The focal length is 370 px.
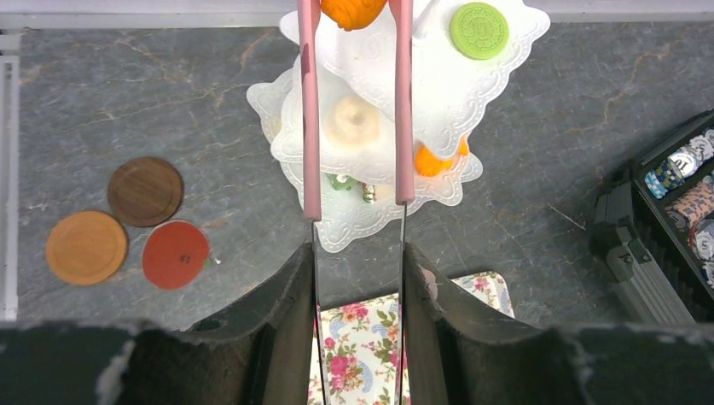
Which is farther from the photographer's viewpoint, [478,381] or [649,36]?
[649,36]

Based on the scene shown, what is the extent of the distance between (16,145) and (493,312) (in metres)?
0.604

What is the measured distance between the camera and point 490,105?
1.798 feet

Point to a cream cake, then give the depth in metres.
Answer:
(352, 122), 0.354 metres

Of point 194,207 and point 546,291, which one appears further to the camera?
point 546,291

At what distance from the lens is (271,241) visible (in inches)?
19.06

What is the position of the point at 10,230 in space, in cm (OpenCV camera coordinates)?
(-42.0, 3.4, 45.2)

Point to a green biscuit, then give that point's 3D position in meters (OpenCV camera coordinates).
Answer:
(478, 29), at (0.089, -0.126, 0.267)

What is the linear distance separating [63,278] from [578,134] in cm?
72.9

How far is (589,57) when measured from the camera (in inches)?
22.86

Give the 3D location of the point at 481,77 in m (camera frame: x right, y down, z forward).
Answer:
(0.089, -0.090, 0.263)

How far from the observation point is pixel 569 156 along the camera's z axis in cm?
55.1

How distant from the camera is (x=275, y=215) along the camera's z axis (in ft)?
1.606

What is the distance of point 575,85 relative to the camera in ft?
1.870

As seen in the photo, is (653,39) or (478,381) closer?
(478,381)

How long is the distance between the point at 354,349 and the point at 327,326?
45mm

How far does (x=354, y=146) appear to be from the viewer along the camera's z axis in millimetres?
361

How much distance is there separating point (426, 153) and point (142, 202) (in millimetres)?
359

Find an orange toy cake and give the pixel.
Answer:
[353,8]

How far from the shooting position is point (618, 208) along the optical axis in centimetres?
40.0
